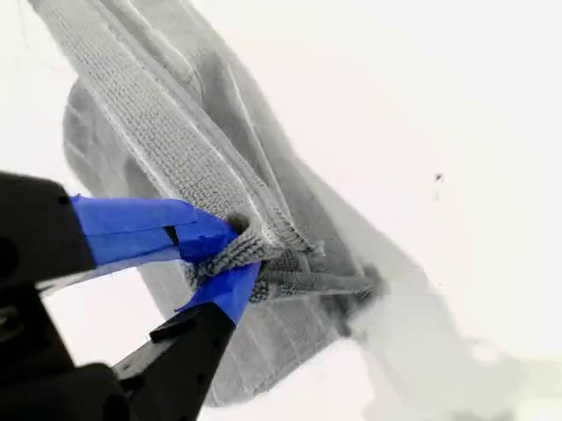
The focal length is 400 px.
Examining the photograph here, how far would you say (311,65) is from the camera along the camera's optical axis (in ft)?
0.597

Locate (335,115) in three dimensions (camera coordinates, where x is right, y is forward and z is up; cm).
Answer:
(2.3, 17.9, 4.3)

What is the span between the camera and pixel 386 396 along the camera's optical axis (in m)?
0.183

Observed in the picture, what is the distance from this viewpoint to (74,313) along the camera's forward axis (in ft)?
1.137

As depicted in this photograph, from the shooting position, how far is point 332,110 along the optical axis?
17.9cm

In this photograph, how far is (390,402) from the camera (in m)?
0.183

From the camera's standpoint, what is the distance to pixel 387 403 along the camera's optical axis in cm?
18.3

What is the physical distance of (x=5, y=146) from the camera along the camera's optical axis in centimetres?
35.9

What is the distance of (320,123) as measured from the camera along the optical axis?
0.601ft

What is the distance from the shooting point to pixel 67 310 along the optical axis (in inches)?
13.84

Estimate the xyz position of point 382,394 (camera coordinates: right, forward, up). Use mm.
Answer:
(46, 185, -86)

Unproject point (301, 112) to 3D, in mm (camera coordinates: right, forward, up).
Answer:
(8, 188, 46)

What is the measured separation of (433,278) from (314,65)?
10.7 cm
